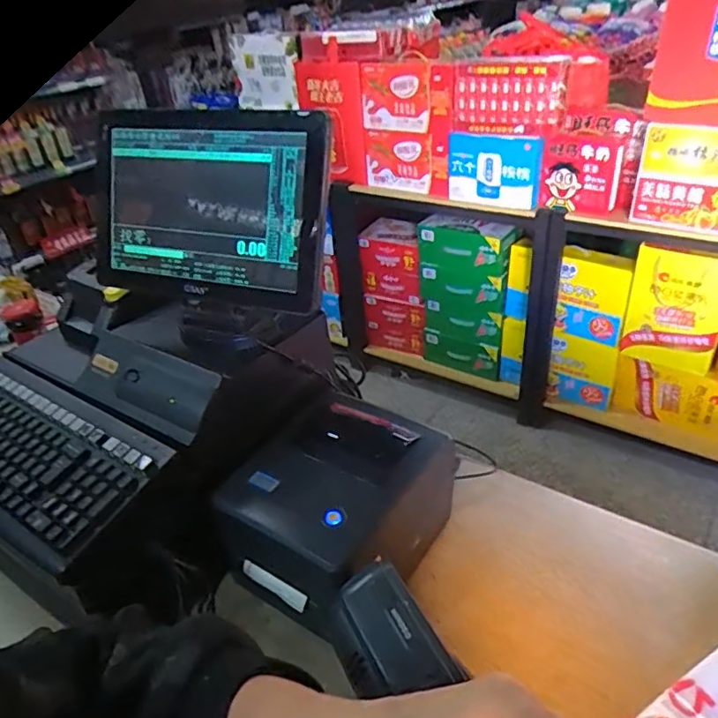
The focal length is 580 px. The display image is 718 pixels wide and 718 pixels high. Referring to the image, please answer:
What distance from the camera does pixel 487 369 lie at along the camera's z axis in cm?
222.7

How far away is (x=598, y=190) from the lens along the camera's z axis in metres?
1.701

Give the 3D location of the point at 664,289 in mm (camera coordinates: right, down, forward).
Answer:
(904, -205, 1727)

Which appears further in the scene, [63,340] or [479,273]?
[479,273]

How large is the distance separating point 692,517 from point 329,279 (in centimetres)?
151.4

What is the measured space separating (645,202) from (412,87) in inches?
31.00

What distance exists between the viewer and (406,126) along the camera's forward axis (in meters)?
1.888

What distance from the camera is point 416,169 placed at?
1966 millimetres

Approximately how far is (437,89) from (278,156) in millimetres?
1317

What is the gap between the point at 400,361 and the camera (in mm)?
2430

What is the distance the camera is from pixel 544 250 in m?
1.861

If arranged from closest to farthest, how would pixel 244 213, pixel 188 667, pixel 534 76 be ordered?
1. pixel 188 667
2. pixel 534 76
3. pixel 244 213

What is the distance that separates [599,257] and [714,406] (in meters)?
0.585

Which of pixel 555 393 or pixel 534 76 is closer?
pixel 534 76

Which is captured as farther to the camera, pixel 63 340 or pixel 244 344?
pixel 63 340

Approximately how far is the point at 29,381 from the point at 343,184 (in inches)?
60.73

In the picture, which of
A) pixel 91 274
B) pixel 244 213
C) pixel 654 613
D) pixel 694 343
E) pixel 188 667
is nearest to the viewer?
pixel 188 667

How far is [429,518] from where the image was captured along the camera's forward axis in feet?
2.323

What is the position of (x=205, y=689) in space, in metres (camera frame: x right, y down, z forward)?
(-0.077, 0.164, 0.291)

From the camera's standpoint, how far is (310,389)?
2.436ft

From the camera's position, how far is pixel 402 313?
229.0 centimetres

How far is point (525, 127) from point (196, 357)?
1.400 metres

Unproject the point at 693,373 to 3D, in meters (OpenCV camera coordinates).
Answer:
(1.041, 0.045, 1.815)
